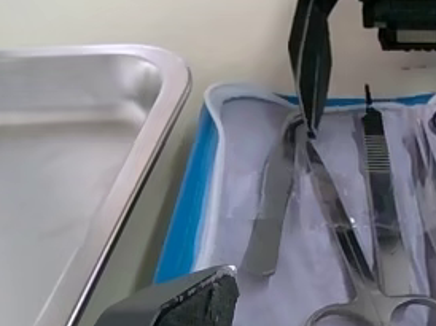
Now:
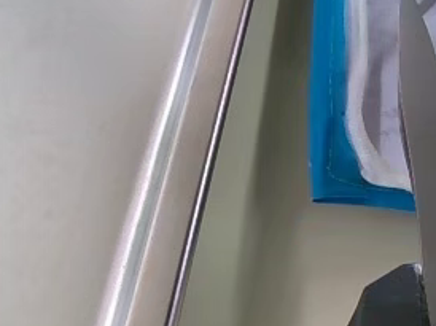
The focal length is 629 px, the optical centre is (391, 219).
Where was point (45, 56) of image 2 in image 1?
out of view
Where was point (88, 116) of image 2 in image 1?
out of view
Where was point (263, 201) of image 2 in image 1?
out of view
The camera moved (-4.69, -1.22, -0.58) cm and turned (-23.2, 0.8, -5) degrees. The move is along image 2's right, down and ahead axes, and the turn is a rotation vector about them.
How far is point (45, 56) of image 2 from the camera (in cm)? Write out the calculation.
In image 1: out of view, so can't triangulate
Depth by eye ≈ 21.0 cm
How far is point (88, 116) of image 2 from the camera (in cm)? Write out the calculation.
In image 1: out of view, so can't triangulate
Depth by eye ≈ 19.7 cm
